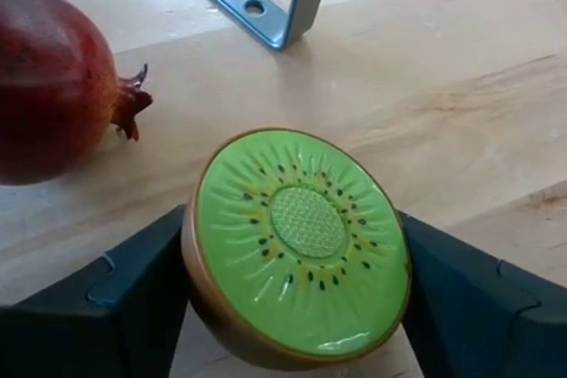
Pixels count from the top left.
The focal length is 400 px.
Would turning the camera to the left make the dark maroon pomegranate at pixel (10, 92) drift toward the edge of the frame? no
If the camera had to dodge the dark maroon pomegranate at pixel (10, 92), which way should it dodge, right or left? right
Reading the picture downward from its upper edge, which comes last, the kiwi slice at pixel (298, 234) or the dark maroon pomegranate at pixel (10, 92)? the kiwi slice
